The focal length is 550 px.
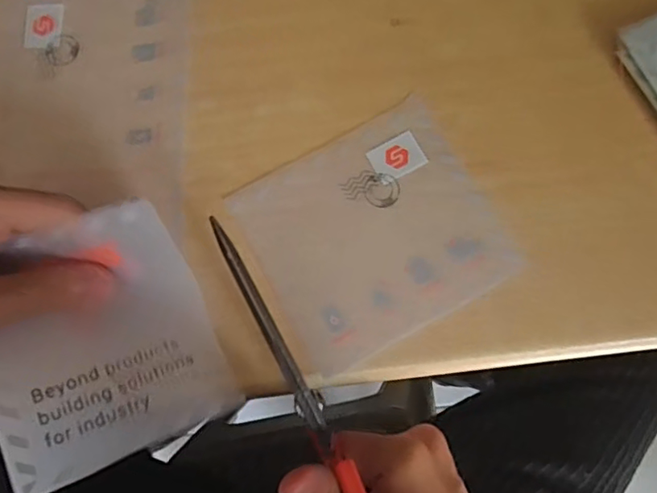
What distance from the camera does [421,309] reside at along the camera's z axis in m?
0.279

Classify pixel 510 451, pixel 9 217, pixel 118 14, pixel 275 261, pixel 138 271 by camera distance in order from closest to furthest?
pixel 9 217, pixel 138 271, pixel 275 261, pixel 118 14, pixel 510 451

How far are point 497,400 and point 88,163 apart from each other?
1.269 feet

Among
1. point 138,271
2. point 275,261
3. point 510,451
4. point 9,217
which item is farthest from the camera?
point 510,451

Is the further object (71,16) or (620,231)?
(71,16)

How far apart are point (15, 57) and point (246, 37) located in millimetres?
133

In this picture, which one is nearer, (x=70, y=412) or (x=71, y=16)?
(x=70, y=412)

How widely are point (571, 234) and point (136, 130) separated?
9.58 inches

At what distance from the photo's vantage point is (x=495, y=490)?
1.432 feet

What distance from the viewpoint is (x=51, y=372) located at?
24.9 cm

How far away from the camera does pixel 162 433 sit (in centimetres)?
25.6

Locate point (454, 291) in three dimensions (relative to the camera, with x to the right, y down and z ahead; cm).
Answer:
(6.5, 2.3, 27.8)

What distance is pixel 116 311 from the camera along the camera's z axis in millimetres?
259

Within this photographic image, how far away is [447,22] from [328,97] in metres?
0.081

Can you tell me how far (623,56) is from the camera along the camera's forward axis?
279 mm

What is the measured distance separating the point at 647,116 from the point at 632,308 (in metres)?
0.103

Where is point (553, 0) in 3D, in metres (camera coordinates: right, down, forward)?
(0.129, -0.140, 0.301)

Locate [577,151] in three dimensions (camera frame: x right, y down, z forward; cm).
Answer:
(13.3, -5.1, 28.2)

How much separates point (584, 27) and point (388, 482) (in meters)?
0.260

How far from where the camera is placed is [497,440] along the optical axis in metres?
0.467

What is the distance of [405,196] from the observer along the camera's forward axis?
29.0 cm

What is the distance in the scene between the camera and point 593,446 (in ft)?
1.518

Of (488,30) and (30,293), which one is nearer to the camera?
(30,293)
